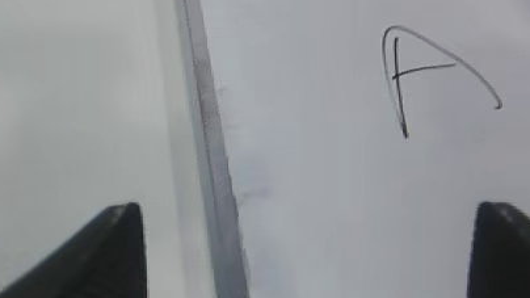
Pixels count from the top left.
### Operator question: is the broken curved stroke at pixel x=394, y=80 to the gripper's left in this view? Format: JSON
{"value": false}

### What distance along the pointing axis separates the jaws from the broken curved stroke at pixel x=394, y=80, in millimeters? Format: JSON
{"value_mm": 315}

